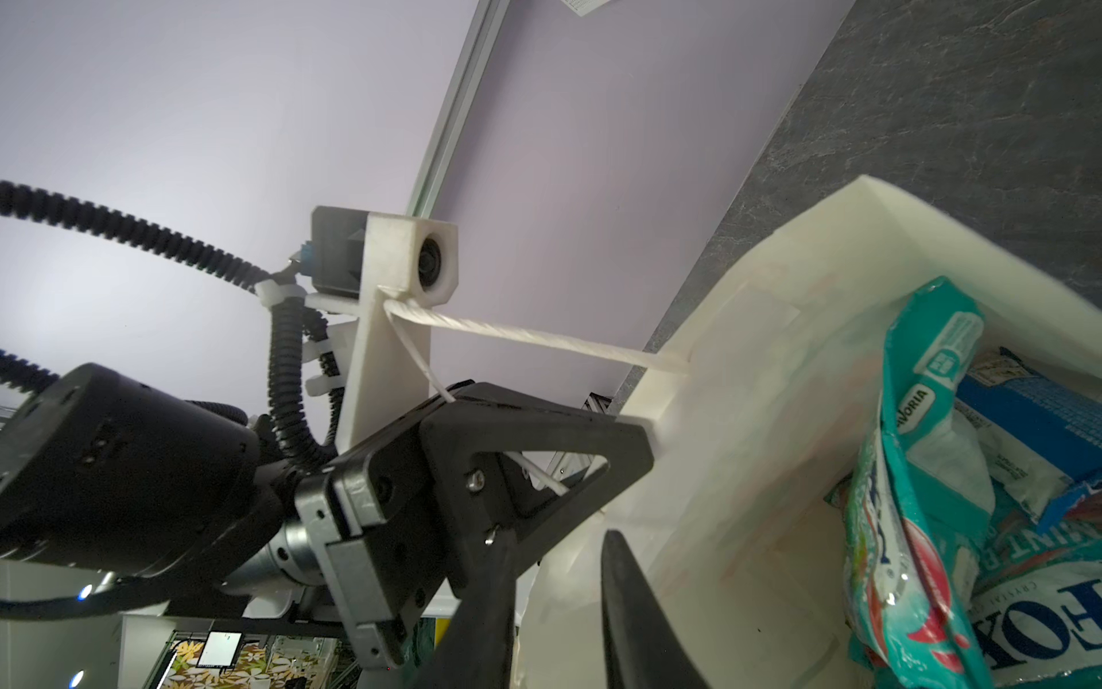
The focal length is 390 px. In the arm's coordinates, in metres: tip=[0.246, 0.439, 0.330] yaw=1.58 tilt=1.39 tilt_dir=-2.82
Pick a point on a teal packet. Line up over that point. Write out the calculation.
Teal packet: at (889, 546)
Where the gripper would land: (853, 602)
Gap right in the image ≈ 0.025 m
Gap up in the image ≈ 0.010 m
Image right, in the arm's axes = (cos(yaw), sin(yaw)) = (cos(1.58), sin(1.58)) = (-0.009, 1.000)
Image up, in the arm's axes = (-sin(yaw), cos(yaw)) = (-1.000, -0.009)
Move = gap right · image right + gap up · image up = 0.025 · (-0.009, 1.000) + 0.010 · (-1.000, -0.009) = (-0.010, 0.025) m
Target = tip + move = (0.246, 0.439) + (-0.010, 0.025) = (0.236, 0.464) m
Length of the move = √((-0.010)² + 0.025²) = 0.027 m
Lined up already (within 0.02 m)? 0.027 ≥ 0.02, so no
